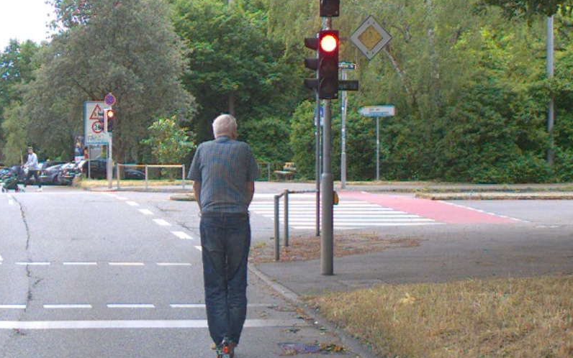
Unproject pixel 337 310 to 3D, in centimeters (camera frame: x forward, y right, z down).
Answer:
(1133, 48, 121)

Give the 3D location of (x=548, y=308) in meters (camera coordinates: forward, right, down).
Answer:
(9.55, 2.09, 0.99)

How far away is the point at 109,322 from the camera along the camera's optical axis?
11.3 m

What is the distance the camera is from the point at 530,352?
793 centimetres

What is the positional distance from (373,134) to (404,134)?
1.20 metres

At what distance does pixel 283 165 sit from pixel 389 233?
40.0 m

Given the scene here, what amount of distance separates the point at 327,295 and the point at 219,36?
5322 cm

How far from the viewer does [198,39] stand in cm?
6455

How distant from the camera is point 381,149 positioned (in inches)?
1861

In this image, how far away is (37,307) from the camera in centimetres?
1230

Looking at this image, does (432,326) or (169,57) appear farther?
(169,57)

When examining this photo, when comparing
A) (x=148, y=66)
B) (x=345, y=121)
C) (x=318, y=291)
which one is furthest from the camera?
(x=148, y=66)

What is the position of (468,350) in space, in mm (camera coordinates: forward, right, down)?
(8464, 1294, 1167)

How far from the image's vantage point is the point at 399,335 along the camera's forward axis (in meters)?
9.16

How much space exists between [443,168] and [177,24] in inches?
940

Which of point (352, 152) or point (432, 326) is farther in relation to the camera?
point (352, 152)

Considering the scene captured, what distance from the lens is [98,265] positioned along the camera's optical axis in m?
17.0

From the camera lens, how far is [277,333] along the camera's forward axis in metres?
10.9

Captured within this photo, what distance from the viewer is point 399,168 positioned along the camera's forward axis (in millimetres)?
47683

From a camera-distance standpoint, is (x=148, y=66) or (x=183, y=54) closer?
(x=148, y=66)

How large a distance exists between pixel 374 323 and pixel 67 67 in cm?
4631

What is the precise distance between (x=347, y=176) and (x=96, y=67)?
1362 cm

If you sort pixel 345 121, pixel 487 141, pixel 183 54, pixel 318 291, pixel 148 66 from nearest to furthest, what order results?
pixel 318 291 < pixel 345 121 < pixel 487 141 < pixel 148 66 < pixel 183 54
